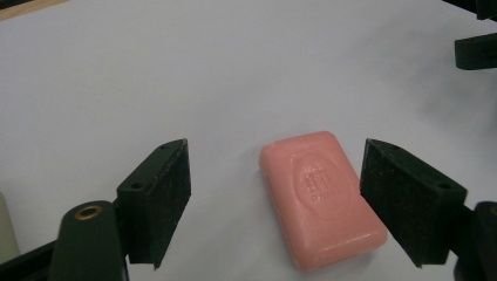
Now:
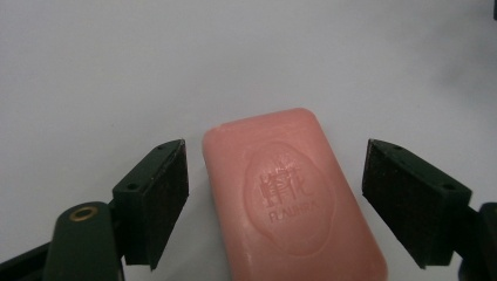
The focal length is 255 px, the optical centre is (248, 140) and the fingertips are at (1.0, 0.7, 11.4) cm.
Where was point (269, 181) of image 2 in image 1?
[309, 177]
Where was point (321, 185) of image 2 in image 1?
[342, 180]
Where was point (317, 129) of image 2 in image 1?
[337, 145]
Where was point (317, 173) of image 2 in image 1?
[339, 173]
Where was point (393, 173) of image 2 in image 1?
[390, 173]
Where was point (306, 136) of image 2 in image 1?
[330, 149]
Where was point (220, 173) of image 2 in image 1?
[277, 173]
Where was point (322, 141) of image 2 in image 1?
[341, 152]
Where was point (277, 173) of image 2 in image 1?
[314, 172]
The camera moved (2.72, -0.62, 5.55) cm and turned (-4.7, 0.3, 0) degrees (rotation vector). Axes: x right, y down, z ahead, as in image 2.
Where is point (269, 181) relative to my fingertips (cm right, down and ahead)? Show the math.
In image 1: (309, 177)
Lens distortion: small
Without the rotation = (309, 177) rotated by (4.7, -0.3, 0) degrees = (307, 156)
Shift in x = 307 - 269 = 38 px
Pixels from centre = 307 - 248 = 59 px
Depth = (focal length * move right - pixels from centre * move ahead) / shift = (255 * 2.72 - 59 * 5.55) / 38 = (693.6 - 327.45) / 38 = 366.15 / 38 = 9.6 cm
Right of the camera = (x - centre x) * depth / focal length = (269 - 248) * 9.6 / 255 = 0.8 cm
Down from the camera = (y - centre y) * depth / focal length = (181 - 140) * 9.6 / 255 = 1.5 cm
Offset = (right, down, depth) - fingertips = (0.8, 1.5, 9.6) - (1.0, 0.7, 11.4) = (-0.2, 0.8, -1.8) cm
If I closed now, would that point be between the fingertips? yes
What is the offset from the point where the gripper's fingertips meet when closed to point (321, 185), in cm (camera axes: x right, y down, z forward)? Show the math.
In image 1: (342, 180)
Lens distortion: small
Without the rotation = (342, 180) rotated by (4.7, -0.3, 0) degrees = (340, 159)
Shift in y = 159 - 185 = -26 px
Pixels from centre = 159 - 140 = 19 px
Depth = (focal length * move down - pixels from centre * move ahead) / shift = (255 * (-0.62) - 19 * 5.55) / (-26) = (-158.1 - 105.45) / (-26) = -263.55 / (-26) = 10.1 cm
Right of the camera = (x - centre x) * depth / focal length = (321 - 248) * 10.1 / 255 = 2.9 cm
Down from the camera = (y - centre y) * depth / focal length = (185 - 140) * 10.1 / 255 = 1.8 cm
Offset = (right, down, depth) - fingertips = (2.9, 1.8, 10.1) - (1.0, 0.7, 11.4) = (1.9, 1.1, -1.3) cm
If I closed now, would that point be between the fingertips? yes
